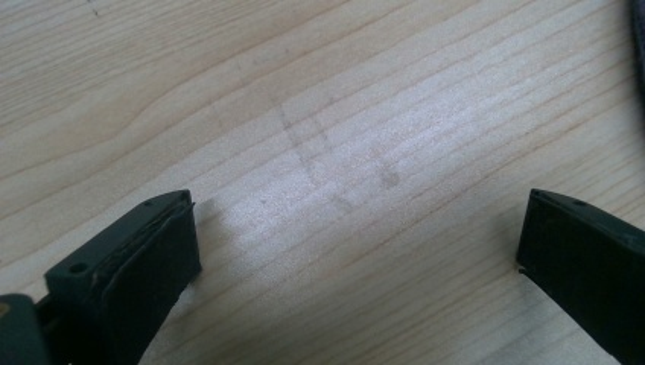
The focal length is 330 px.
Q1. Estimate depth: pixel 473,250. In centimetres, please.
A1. 9.6

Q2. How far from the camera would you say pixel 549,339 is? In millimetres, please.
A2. 91

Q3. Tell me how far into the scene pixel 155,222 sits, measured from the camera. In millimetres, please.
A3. 69

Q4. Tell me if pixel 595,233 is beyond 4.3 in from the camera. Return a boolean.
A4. false

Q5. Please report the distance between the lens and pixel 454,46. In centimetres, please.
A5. 11.0

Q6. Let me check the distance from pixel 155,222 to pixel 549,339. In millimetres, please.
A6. 107

